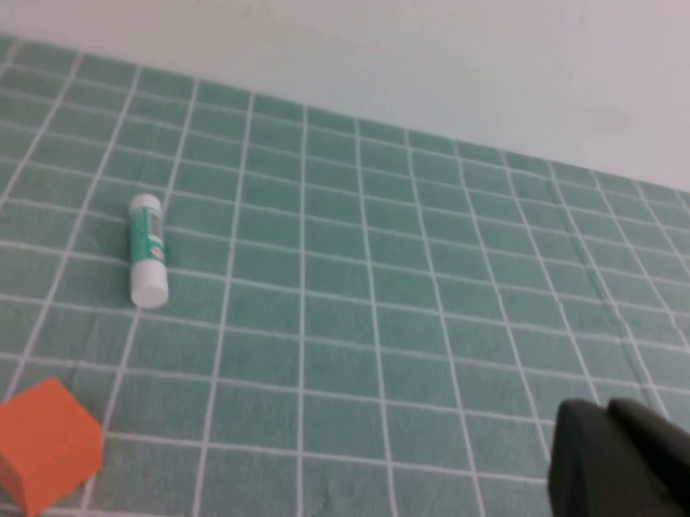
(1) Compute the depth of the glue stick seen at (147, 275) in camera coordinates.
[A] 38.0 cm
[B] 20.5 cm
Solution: [A] 38.0 cm
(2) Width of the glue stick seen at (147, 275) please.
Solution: 1.9 cm
